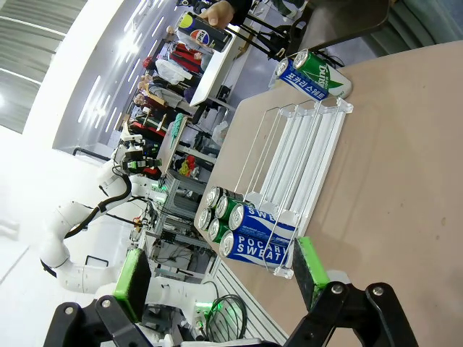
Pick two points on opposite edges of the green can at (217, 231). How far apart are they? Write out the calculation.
True size ≈ 4.6 cm
Edges: (212, 241), (222, 222)
Apparent size = √((222 − 212)² + (241 − 222)²) = 21 px
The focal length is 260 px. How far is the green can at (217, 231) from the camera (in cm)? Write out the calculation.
Depth = focal length × true size / apparent size = 260 × 4.6 / 21 = 57.0 cm
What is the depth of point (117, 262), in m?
2.417
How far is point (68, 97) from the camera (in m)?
3.364
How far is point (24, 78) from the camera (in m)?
2.981
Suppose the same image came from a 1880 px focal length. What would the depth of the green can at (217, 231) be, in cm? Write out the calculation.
Depth = focal length × true size / apparent size = 1880 × 4.6 / 21 = 411.8 cm
